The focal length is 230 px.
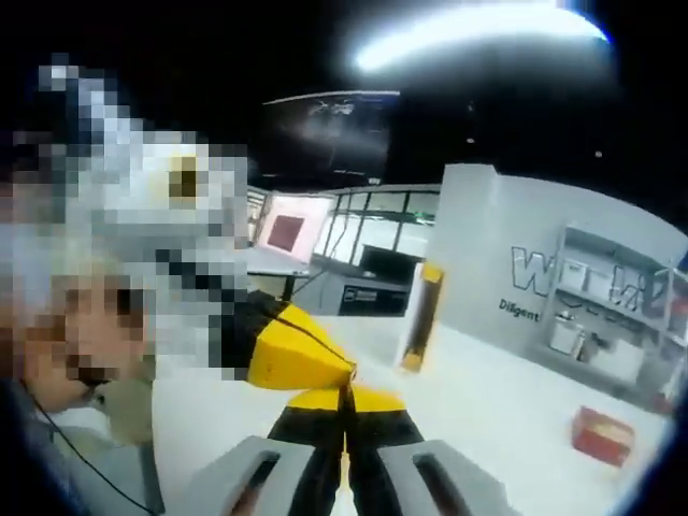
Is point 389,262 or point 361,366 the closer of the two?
point 361,366

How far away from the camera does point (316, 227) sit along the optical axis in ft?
2.253

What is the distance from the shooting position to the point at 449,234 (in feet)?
8.920

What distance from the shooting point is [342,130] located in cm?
60.7

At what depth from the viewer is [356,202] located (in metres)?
4.499

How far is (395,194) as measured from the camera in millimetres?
3929

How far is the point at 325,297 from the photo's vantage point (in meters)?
2.432

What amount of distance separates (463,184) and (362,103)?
8.532 ft

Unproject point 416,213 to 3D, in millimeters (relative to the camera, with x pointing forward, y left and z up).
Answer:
(3592, -1170, 1084)

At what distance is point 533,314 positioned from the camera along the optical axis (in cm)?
192.5

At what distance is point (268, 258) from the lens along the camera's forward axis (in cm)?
68.0

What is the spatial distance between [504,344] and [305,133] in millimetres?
2792

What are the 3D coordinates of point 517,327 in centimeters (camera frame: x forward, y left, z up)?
(204.2, -197.8, -57.6)

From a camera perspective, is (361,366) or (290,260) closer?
(361,366)

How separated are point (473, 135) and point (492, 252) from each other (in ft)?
4.743

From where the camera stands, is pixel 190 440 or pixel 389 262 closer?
pixel 190 440

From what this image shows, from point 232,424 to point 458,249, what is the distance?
2.939 metres
